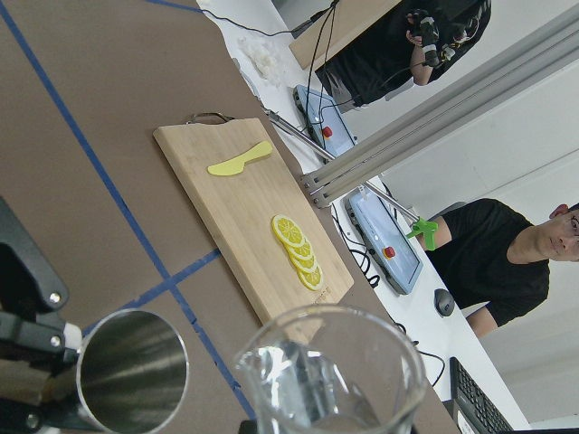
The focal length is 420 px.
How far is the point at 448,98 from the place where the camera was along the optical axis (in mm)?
615

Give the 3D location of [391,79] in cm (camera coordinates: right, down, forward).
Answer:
(38.9, -52.8, 161.6)

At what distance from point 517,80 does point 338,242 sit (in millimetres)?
375

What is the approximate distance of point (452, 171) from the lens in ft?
8.153

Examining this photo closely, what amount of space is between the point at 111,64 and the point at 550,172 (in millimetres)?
2387

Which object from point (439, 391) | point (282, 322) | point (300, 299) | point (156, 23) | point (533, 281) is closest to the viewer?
point (282, 322)

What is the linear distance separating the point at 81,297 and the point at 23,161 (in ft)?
0.451

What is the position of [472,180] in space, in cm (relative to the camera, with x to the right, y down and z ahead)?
(106.6, -20.7, 244.9)

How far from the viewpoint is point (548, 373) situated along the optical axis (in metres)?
2.199

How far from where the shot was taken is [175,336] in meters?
0.185

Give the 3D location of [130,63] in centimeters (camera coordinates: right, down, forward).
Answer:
(-21.4, -20.4, 56.1)

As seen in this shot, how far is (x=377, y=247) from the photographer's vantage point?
1083 millimetres

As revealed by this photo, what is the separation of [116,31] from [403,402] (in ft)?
1.976

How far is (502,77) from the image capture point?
576mm

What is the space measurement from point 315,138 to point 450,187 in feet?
5.400

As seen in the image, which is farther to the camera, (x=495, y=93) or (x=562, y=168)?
(x=562, y=168)

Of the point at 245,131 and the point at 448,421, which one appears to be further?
the point at 448,421

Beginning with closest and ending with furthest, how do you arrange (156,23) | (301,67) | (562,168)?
1. (156,23)
2. (301,67)
3. (562,168)

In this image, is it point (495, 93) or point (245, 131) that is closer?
point (495, 93)

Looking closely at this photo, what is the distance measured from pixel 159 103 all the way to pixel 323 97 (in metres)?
0.800

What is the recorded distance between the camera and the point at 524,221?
4.920 feet

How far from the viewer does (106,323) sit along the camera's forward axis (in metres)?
0.174

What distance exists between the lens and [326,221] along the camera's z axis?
0.755m
